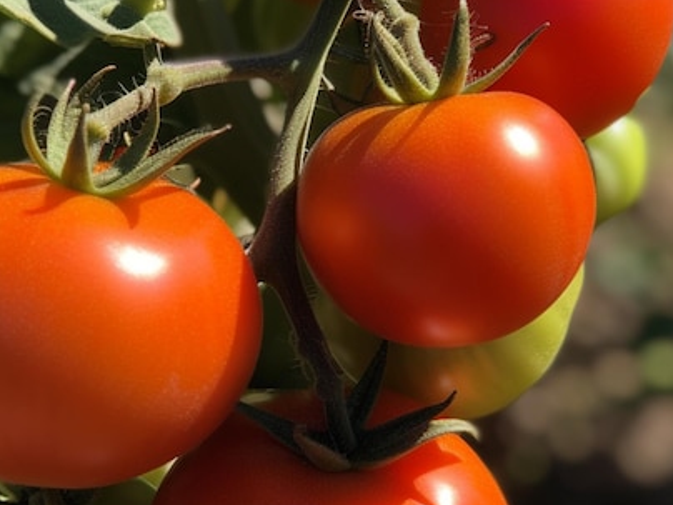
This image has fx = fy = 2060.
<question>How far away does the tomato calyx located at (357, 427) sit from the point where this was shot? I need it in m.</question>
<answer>0.369 metres</answer>
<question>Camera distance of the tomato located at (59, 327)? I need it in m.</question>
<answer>0.332 metres</answer>
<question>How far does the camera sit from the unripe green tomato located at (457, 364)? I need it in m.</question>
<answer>0.395 metres</answer>
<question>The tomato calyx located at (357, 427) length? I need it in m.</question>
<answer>0.040 metres</answer>
